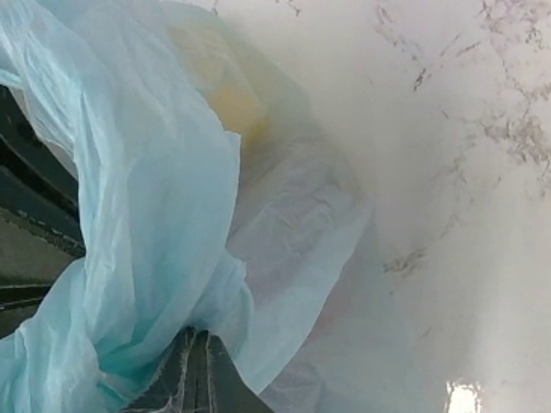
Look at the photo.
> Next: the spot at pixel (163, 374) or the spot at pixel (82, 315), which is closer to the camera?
That would be the spot at pixel (163, 374).
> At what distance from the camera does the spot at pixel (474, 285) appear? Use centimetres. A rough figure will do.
32 centimetres.
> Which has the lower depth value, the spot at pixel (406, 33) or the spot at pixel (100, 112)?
The spot at pixel (100, 112) is nearer.
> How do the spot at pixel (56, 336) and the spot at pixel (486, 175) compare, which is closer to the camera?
The spot at pixel (56, 336) is closer.
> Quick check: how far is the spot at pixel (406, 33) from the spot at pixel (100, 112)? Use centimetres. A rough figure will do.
Around 26 centimetres.
